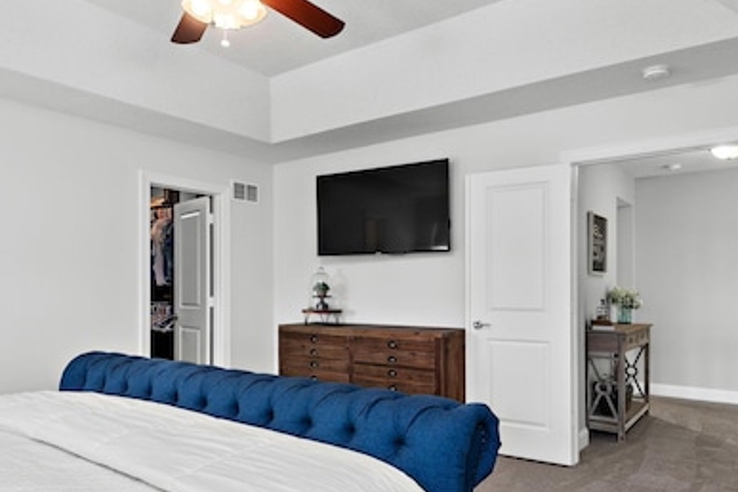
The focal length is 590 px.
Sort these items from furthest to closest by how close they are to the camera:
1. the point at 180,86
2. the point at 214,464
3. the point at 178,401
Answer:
the point at 180,86 > the point at 178,401 > the point at 214,464

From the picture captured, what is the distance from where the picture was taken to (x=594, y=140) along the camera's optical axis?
12.5 feet

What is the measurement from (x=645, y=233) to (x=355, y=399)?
5.64 meters

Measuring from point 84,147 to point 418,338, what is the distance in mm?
2472

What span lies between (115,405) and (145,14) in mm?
2384

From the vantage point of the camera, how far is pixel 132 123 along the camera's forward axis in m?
3.85

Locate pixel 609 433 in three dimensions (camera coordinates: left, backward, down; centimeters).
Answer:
(-185, -456, 146)

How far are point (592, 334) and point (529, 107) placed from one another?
1869mm

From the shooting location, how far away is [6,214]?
10.8 ft

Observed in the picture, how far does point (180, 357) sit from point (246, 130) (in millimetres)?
2099

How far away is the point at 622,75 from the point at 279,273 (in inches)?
120

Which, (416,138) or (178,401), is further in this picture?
(416,138)

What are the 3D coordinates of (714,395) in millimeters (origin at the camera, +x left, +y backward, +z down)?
(-3400, -5882, 1490)

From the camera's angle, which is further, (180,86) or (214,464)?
(180,86)

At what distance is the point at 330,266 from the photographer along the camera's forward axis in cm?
493

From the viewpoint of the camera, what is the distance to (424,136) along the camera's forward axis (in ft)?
14.8

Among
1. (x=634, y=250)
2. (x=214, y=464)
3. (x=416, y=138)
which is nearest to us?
(x=214, y=464)

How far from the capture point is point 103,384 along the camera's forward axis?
236cm

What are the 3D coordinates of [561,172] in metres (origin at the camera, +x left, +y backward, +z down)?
(-1.22, -3.83, -0.46)

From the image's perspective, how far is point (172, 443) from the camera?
1.51 meters

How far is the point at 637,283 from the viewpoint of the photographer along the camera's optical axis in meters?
6.41

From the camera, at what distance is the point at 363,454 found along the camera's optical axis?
149cm
